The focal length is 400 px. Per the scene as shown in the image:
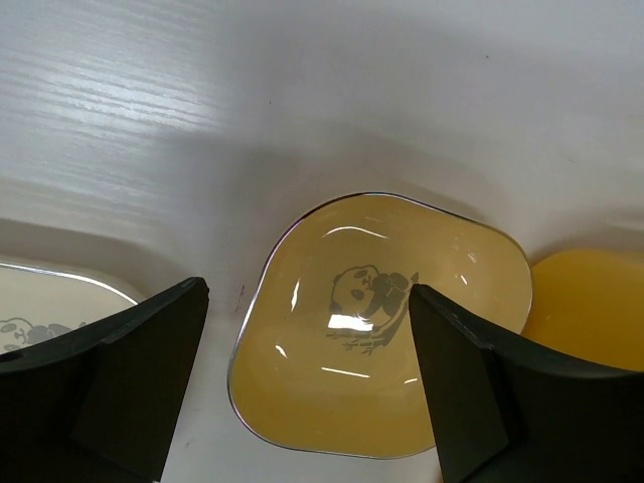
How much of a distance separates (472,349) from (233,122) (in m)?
0.140

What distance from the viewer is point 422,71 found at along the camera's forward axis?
0.606 ft

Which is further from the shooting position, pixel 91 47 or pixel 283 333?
pixel 283 333

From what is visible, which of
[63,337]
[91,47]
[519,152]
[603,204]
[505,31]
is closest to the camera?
[63,337]

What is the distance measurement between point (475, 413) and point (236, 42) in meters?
0.162

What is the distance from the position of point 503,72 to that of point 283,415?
211 millimetres

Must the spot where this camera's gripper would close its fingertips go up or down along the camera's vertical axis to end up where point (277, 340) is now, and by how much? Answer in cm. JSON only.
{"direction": "down", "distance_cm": 3.6}

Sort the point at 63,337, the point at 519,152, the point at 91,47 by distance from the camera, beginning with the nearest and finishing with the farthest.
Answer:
the point at 63,337
the point at 91,47
the point at 519,152

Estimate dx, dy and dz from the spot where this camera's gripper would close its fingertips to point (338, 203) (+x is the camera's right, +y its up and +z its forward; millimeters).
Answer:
(14, 36, 36)

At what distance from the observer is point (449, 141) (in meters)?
0.200

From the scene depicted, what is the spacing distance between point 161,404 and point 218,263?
9.6 centimetres

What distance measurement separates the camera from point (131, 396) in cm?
9.4

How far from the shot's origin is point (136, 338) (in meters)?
0.096

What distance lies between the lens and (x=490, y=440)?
7.9 cm

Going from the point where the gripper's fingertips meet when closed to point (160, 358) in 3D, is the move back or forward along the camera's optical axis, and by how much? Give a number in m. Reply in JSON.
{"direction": "back", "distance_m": 0.039}

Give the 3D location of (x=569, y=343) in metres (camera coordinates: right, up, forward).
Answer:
(0.117, -0.046, 0.185)

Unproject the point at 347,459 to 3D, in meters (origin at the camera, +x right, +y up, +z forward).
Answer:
(0.017, -0.146, 0.267)

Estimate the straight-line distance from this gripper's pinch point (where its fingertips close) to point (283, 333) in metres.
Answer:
0.077

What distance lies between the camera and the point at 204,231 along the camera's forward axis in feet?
0.631

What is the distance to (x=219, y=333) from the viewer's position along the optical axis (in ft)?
0.701

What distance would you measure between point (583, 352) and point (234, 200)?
6.87 inches

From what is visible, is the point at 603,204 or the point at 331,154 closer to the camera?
the point at 331,154

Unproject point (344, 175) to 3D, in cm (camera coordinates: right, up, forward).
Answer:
(1.1, 3.4, 19.6)

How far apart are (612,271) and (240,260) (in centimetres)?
18.6

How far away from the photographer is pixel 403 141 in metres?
0.195

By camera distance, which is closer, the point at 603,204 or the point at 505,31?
the point at 505,31

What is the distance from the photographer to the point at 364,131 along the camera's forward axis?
0.190 metres
